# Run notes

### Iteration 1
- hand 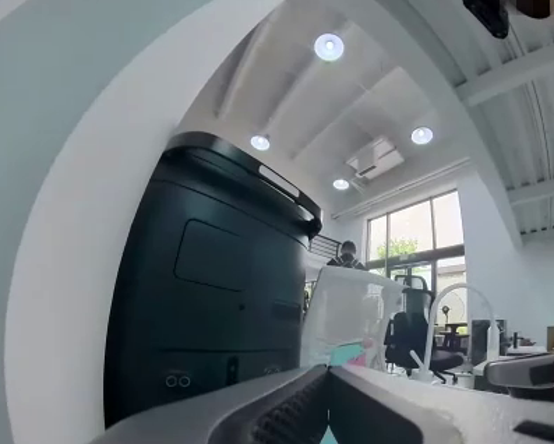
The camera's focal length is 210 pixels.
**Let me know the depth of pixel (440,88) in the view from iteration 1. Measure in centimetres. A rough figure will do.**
119 centimeters


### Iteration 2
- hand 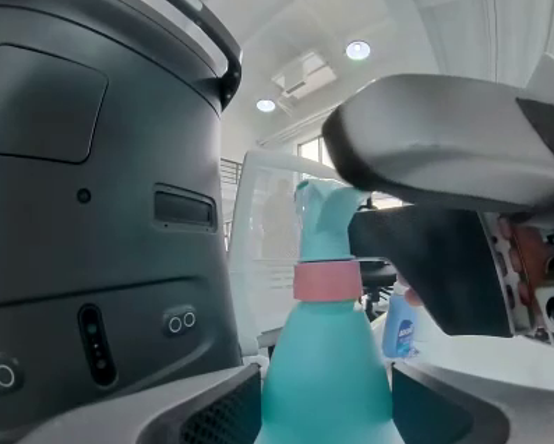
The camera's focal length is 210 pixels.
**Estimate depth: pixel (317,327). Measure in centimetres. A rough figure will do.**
7 centimeters

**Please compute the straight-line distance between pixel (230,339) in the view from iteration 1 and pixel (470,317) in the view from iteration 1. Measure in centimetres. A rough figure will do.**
474 centimeters

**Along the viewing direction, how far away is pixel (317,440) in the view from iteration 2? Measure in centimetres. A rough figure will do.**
5 centimeters

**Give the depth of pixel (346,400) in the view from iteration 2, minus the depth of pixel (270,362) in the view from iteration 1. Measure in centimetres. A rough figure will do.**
-39 centimeters

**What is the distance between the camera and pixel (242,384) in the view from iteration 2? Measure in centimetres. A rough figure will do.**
6 centimeters

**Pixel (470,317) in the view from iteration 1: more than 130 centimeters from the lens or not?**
yes

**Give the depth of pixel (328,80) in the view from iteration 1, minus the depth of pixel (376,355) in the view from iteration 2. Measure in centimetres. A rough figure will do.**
411 centimeters

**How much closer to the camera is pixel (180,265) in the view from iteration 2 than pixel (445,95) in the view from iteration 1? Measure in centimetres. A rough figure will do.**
92 centimeters

